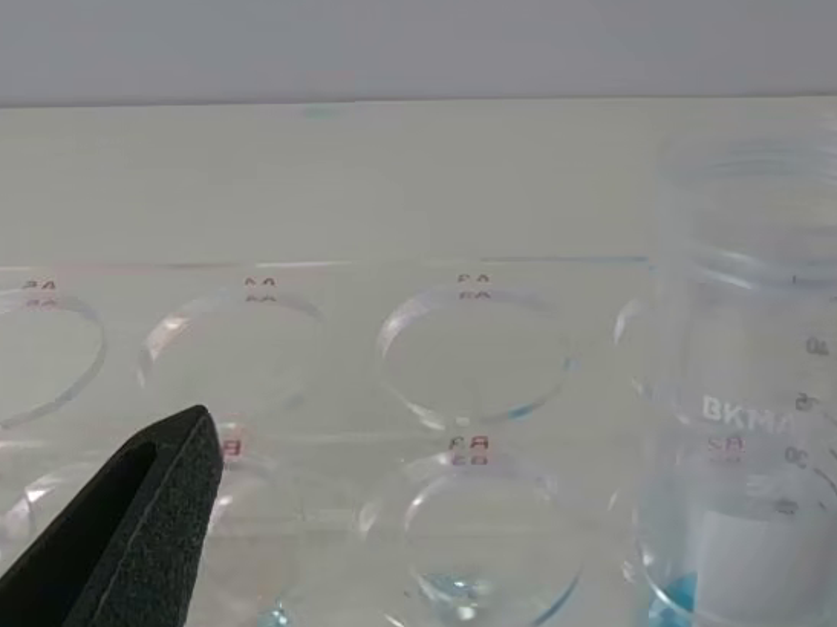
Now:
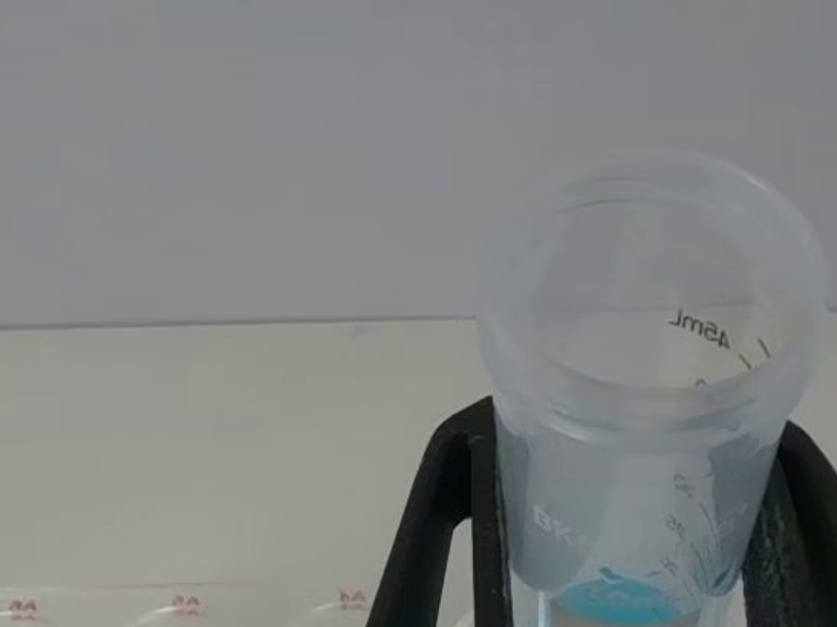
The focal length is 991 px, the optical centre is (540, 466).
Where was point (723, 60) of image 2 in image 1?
out of view
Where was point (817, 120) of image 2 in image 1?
out of view
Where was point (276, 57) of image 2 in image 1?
out of view
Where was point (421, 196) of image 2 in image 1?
out of view
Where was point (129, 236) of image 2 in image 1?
out of view
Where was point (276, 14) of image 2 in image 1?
out of view
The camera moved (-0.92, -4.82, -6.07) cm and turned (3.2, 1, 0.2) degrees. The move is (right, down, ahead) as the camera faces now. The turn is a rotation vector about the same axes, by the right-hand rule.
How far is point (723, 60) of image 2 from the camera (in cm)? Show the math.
In image 1: out of view, so can't triangulate
Estimated depth: about 32.7 cm
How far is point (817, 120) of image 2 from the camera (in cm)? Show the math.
In image 1: out of view, so can't triangulate
Estimated depth: about 34.6 cm
